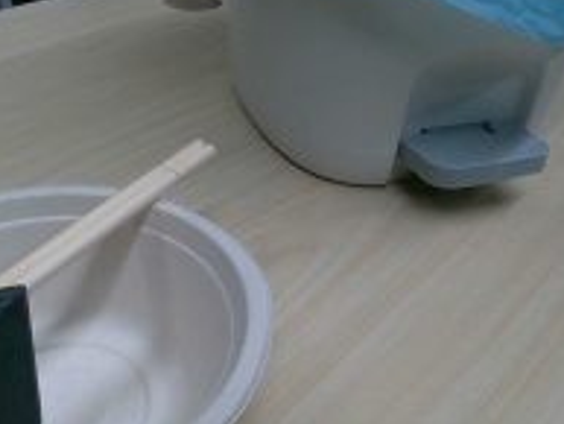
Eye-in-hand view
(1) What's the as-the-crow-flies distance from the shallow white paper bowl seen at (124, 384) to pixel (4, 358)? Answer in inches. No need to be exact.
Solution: Roughly 5 in
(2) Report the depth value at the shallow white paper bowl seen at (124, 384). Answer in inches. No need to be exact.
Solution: Roughly 8 in
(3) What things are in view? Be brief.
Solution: White bowl, wooden chopsticks, pale bin with a pedal, table, dark object at the edge
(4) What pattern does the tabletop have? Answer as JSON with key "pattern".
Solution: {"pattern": "wood grain"}
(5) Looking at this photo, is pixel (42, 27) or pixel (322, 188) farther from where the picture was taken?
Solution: Pixel (42, 27)
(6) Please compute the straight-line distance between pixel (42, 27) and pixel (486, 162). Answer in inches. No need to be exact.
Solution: Roughly 14 in
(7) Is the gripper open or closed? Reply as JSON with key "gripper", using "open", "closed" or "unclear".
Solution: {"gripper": "unclear"}
